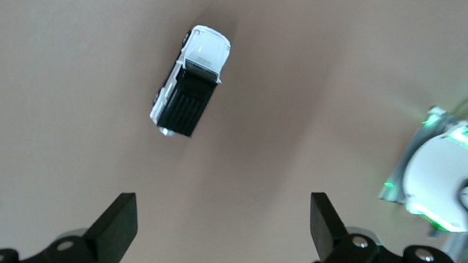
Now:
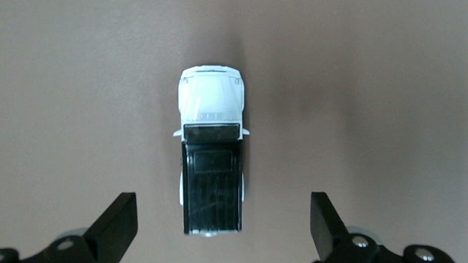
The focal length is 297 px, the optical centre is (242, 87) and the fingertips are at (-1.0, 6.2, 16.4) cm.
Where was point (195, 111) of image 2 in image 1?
[195, 54]
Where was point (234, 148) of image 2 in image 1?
[211, 86]
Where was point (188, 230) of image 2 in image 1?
[159, 124]
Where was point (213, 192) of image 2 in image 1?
[186, 107]
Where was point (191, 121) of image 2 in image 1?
[190, 58]
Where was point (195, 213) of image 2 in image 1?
[169, 114]
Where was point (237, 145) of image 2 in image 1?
[213, 85]
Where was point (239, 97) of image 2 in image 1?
[224, 58]
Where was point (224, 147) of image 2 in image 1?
[206, 83]
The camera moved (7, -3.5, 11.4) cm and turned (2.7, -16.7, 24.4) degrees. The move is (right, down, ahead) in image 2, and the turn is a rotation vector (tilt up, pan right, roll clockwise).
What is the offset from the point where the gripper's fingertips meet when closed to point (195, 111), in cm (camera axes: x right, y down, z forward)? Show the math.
Match in image 1: (195, 54)
Lens distortion: small
With the camera's turn undone = (195, 54) rotated by (-2.7, 16.7, -24.4) degrees = (273, 72)
Disparity in x = 273 - 195 = 78 px
Pixels from centre = 273 - 242 = 31 px
Depth = (focal length * move right - pixels from centre * move ahead) / disparity = (297 * 7 - 31 * 11.4) / 78 = (2079 - 353.4) / 78 = 1725.6 / 78 = 22.1 cm
Right of the camera = (x - centre x) * depth / focal length = (195 - 242) * 22.1 / 297 = -3.5 cm
Down from the camera = (y - centre y) * depth / focal length = (111 - 87) * 22.1 / 297 = 1.8 cm
Offset = (right, down, depth) - fingertips = (-3.5, 1.8, 22.1) - (-1.0, 6.2, 16.4) = (-2.5, -4.4, 5.7) cm
Between the fingers? no
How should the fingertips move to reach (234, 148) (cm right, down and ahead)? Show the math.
Match in image 1: (211, 86)
Lens distortion: small
With the camera's turn undone = (211, 86) rotated by (-2.7, 16.7, -24.4) degrees = (301, 94)
Disparity in x = 301 - 234 = 67 px
Pixels from centre = 301 - 242 = 59 px
Depth = (focal length * move right - pixels from centre * move ahead) / disparity = (297 * 7 - 59 * 11.4) / 67 = (2079 - 672.6) / 67 = 1406.4 / 67 = 21.0 cm
Right of the camera = (x - centre x) * depth / focal length = (234 - 242) * 21.0 / 297 = -0.6 cm
Down from the camera = (y - centre y) * depth / focal length = (148 - 87) * 21.0 / 297 = 4.3 cm
Offset = (right, down, depth) - fingertips = (-0.6, 4.3, 21.0) - (-1.0, 6.2, 16.4) = (0.4, -1.9, 4.6) cm
Between the fingers? no
